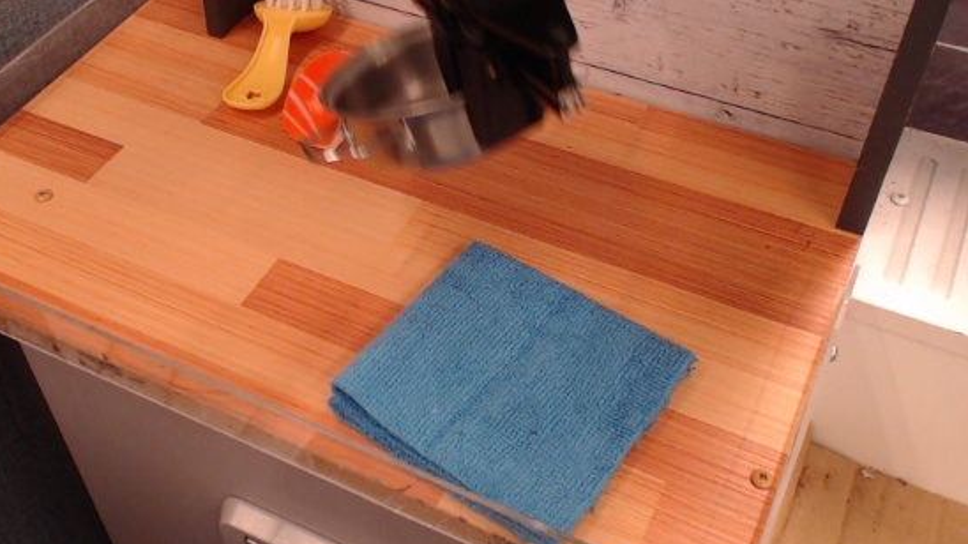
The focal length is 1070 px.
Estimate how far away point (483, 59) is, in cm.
36.9
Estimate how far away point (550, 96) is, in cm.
35.9
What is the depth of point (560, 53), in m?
0.340
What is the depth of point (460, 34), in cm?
38.9
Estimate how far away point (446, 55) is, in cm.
40.0
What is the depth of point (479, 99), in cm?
39.3
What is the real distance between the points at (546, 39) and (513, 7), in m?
0.021
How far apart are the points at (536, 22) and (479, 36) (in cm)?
3.9
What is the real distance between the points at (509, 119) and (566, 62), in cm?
6.0
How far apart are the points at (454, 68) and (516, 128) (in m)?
0.034
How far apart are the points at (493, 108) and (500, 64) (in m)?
0.021
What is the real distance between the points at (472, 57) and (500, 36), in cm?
1.4
